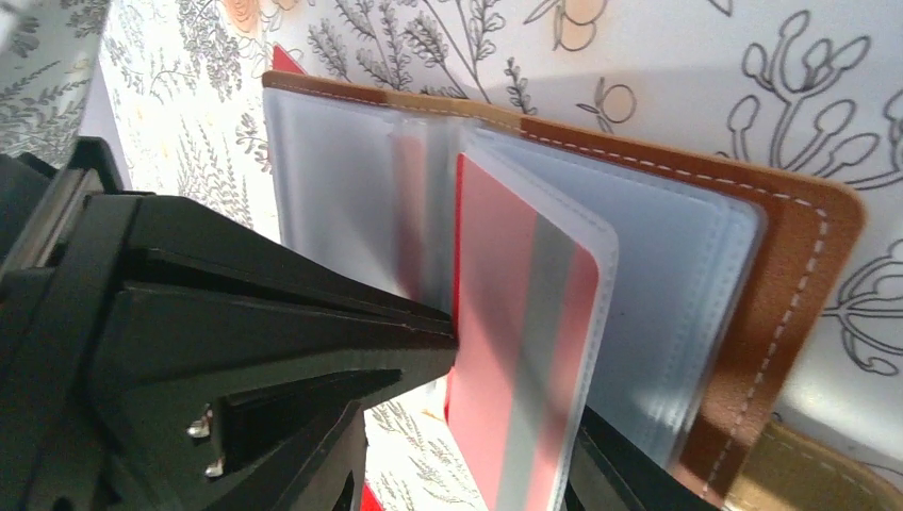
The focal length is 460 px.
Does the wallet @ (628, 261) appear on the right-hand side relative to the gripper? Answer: Yes
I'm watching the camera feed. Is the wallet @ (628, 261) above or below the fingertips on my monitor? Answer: Above
